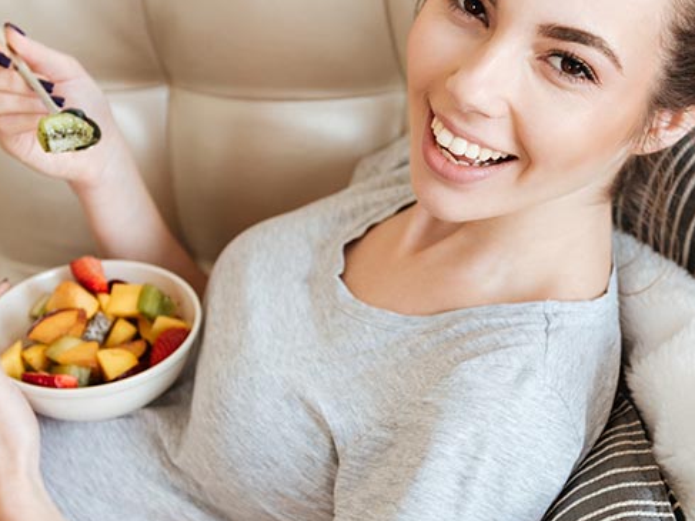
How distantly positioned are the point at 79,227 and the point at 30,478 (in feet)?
1.47

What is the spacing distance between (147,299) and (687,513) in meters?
0.53

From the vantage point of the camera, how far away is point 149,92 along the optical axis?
136 cm

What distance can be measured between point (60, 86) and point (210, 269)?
302 millimetres

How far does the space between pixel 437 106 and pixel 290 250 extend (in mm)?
249

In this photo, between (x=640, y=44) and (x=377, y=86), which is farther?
(x=377, y=86)

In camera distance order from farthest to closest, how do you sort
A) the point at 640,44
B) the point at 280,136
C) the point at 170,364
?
1. the point at 280,136
2. the point at 170,364
3. the point at 640,44

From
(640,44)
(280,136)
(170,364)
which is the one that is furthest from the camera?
(280,136)

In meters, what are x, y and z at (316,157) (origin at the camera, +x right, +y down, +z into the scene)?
(-0.03, -0.10, 1.31)

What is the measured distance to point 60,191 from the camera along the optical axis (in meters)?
1.41

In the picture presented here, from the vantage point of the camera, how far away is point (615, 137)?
3.15 ft

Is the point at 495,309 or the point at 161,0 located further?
the point at 161,0

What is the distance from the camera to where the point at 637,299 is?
1.05m

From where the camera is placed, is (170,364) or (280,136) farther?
(280,136)

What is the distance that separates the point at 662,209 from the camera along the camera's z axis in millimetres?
1116

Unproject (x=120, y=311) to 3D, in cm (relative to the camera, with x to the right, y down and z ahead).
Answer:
(-20, 5, 116)

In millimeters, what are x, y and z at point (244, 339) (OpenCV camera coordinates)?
(-85, 65, 1082)

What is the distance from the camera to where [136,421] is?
45.5 inches

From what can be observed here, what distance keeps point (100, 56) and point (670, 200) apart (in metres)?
0.59

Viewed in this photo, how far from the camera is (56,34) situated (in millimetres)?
1332

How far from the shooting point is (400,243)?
1.11 m

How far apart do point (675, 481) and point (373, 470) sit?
0.21m

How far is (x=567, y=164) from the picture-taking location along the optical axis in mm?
955
